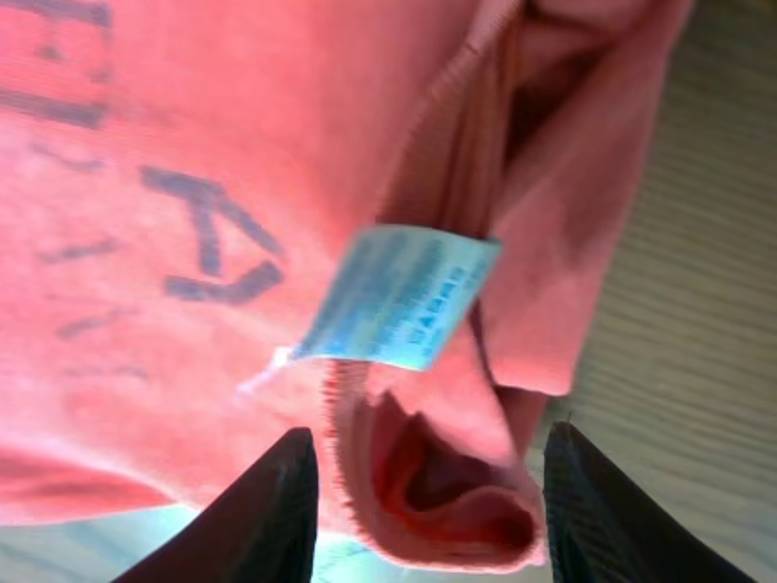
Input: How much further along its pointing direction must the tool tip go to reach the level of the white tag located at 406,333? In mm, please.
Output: That'd be 26 mm.
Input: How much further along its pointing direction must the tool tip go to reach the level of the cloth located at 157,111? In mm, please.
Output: That'd be 38 mm.
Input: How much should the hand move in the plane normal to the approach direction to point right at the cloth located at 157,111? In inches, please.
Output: Move 2.0 in left and 2.0 in up.
